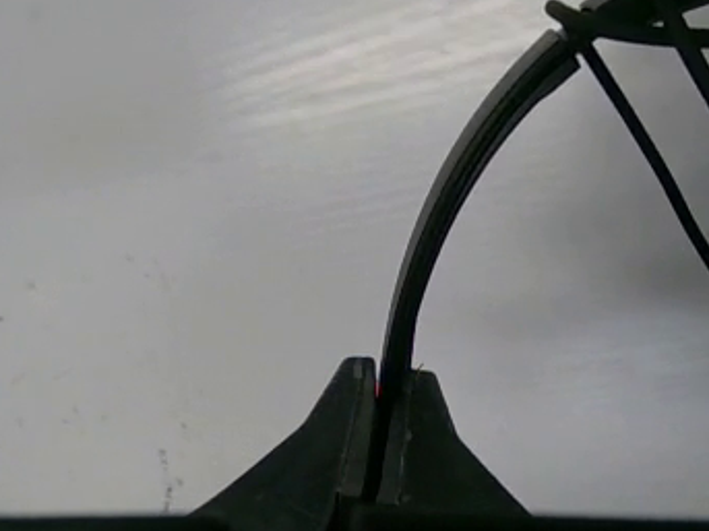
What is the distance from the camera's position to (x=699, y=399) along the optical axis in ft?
0.88

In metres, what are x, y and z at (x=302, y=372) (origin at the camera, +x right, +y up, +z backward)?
(-0.020, -0.042, -0.318)

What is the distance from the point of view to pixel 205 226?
1.030 feet

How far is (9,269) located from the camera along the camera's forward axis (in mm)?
350

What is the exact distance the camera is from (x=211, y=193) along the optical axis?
309 millimetres

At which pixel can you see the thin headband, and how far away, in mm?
[474,141], 116 mm

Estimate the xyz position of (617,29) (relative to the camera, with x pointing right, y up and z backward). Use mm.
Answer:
(35, 31, -106)

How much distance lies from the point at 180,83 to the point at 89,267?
0.09 metres

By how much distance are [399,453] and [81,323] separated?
27.5 centimetres

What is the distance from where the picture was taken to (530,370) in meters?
0.29

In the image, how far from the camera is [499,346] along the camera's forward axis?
0.947 ft

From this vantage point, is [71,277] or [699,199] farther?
[71,277]

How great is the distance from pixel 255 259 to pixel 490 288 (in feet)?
0.29

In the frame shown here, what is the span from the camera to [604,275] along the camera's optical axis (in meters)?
0.27

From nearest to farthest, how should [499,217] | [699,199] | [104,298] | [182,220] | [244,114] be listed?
[699,199] → [499,217] → [244,114] → [182,220] → [104,298]

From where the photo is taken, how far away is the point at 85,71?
312mm

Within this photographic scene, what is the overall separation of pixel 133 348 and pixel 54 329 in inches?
1.47

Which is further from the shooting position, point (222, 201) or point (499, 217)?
point (222, 201)
